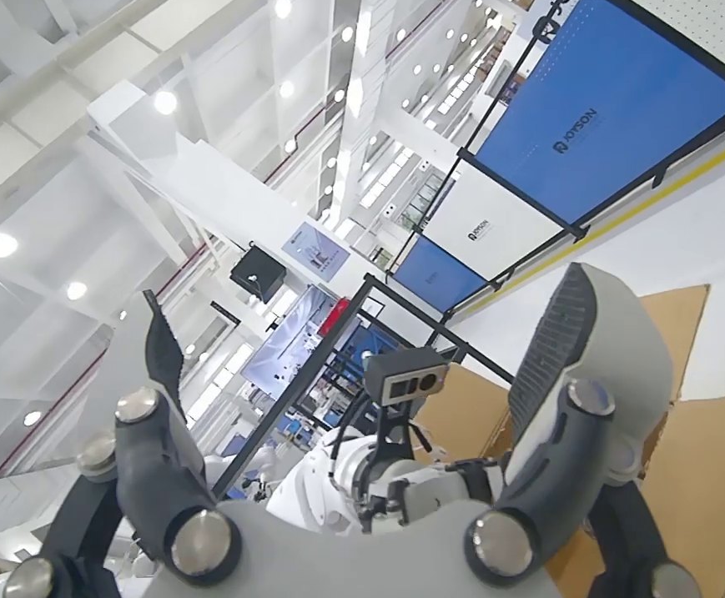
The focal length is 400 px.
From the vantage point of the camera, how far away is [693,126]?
77.99 inches

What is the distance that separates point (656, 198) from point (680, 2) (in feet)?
3.55

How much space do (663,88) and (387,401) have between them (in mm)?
2507

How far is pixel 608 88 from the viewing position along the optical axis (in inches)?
82.33

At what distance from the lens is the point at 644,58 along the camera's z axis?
184.6cm

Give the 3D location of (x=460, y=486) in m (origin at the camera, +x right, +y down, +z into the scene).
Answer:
(0.075, 0.146, 0.324)

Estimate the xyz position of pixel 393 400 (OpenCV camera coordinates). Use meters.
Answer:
(0.026, 0.090, 0.359)

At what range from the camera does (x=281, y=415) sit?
106.4 cm

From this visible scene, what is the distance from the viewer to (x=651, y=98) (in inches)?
78.54

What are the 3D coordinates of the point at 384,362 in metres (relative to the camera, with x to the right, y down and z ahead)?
(0.018, 0.059, 0.361)

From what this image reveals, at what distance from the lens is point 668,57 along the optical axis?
177.4cm

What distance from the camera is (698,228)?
1719mm

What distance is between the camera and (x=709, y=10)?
4.951 feet

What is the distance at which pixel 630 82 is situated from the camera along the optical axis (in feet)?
6.52

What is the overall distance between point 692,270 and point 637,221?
33.58 inches
